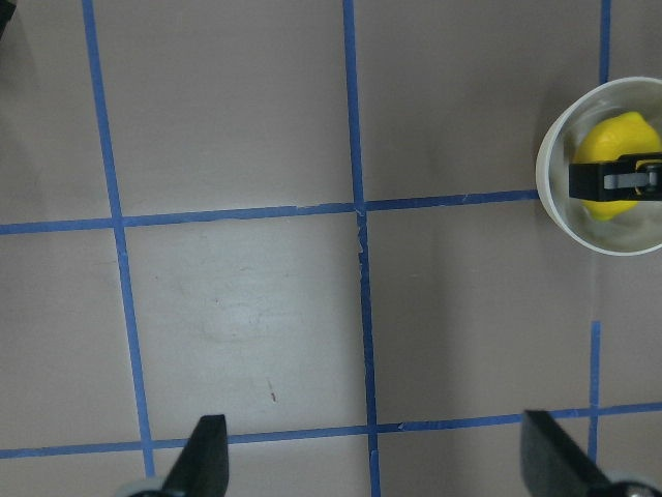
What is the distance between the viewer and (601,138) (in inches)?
16.26

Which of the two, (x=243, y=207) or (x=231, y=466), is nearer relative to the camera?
(x=243, y=207)

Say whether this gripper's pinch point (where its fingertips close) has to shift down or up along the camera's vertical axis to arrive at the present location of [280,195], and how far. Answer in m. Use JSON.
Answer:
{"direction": "up", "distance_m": 0.111}

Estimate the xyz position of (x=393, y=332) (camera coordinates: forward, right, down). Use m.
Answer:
(0.494, 0.062, 0.085)

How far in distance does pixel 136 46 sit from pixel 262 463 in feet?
1.432

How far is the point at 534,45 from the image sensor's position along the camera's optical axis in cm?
45.2

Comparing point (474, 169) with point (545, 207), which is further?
point (474, 169)

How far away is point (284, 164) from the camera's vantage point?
46.4 cm

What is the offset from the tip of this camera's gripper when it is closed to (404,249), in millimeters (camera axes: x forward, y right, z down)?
(320, 59, -59)

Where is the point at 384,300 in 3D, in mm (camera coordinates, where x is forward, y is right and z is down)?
(489, 51, 51)

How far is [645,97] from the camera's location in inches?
16.39

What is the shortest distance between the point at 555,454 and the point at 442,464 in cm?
44.2

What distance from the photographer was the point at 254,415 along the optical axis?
506mm

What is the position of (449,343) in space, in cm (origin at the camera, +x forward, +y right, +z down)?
(49.8, 12.0, 9.6)

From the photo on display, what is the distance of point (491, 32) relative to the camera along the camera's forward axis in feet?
1.473

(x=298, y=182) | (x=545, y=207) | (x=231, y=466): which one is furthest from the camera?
(x=231, y=466)

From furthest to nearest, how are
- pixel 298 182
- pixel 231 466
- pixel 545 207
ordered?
1. pixel 231 466
2. pixel 298 182
3. pixel 545 207

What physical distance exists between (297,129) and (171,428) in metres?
0.335

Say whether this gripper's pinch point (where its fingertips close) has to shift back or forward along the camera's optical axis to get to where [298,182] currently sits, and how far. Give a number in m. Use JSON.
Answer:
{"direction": "forward", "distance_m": 0.307}

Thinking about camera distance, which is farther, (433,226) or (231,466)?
(231,466)

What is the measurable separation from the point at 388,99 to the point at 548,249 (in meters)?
0.219

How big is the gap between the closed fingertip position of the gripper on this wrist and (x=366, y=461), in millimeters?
396

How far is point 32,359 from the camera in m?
0.489

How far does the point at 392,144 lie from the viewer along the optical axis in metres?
0.463

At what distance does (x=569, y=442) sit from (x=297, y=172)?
1.237 feet

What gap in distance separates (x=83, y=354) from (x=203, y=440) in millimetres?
428

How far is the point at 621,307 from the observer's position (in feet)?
1.629
